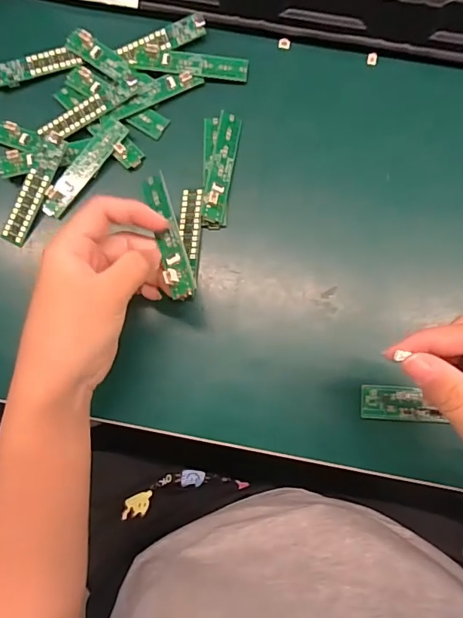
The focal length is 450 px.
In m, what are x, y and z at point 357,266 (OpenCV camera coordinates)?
(0.092, -0.031, 0.332)

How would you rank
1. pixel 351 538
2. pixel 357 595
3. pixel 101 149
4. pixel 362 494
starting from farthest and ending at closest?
pixel 362 494
pixel 101 149
pixel 351 538
pixel 357 595

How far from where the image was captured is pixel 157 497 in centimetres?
44.0

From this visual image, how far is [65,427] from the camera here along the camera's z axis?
0.842 ft

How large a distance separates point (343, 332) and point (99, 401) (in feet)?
0.584

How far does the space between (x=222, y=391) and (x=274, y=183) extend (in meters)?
0.159

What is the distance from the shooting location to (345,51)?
358 mm

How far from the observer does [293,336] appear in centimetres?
31.8

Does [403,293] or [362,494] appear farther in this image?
[362,494]

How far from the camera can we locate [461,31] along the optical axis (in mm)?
337

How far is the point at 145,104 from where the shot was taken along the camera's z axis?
1.142 ft

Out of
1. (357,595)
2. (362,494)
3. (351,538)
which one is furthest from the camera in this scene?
(362,494)

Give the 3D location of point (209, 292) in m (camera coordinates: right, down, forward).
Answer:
(-0.016, -0.011, 0.326)

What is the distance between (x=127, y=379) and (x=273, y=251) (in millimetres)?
141

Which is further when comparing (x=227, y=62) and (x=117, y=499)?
(x=117, y=499)

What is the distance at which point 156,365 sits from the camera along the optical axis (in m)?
0.318

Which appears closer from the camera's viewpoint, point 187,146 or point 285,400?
point 285,400

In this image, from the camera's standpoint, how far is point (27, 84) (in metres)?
0.358

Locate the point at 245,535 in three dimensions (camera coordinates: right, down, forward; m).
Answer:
(0.011, 0.176, 0.336)

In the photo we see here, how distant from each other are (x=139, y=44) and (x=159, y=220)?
17.1 cm

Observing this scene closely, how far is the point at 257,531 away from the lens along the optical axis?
336mm

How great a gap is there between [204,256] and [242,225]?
3.7 centimetres

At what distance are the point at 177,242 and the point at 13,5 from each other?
257mm
